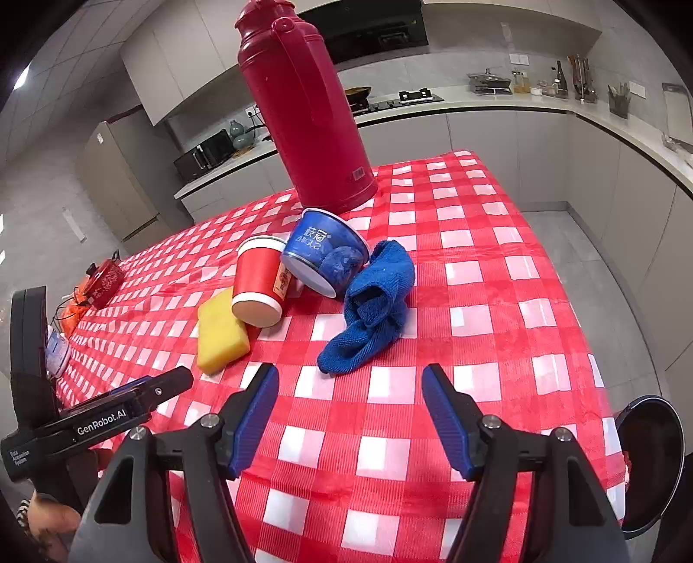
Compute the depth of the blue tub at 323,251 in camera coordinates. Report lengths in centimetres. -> 22.7 centimetres
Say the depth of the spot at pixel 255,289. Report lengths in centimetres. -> 24.2 centimetres
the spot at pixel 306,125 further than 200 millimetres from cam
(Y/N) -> Y
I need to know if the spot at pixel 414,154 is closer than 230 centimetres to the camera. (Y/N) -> Y
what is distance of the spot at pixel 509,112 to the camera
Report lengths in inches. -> 40.9 inches
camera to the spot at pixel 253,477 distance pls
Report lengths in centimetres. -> 16.6 centimetres
